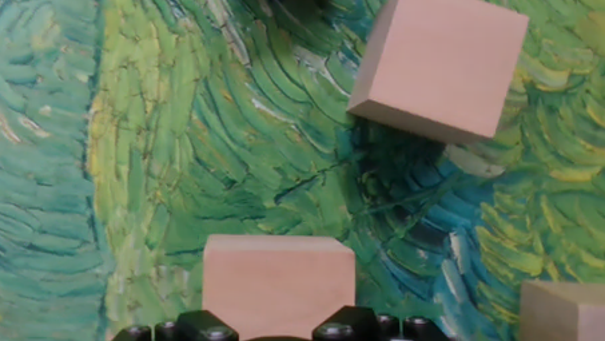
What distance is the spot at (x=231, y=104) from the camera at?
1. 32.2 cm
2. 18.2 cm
1
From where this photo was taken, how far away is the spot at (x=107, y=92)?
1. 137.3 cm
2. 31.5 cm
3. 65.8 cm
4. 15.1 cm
2
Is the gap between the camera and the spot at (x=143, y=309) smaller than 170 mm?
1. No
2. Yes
1
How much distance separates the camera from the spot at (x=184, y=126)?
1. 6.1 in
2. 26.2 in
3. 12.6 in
3
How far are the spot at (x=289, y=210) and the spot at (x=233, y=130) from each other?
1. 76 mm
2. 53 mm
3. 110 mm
2
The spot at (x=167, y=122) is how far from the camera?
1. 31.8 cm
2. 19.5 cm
1
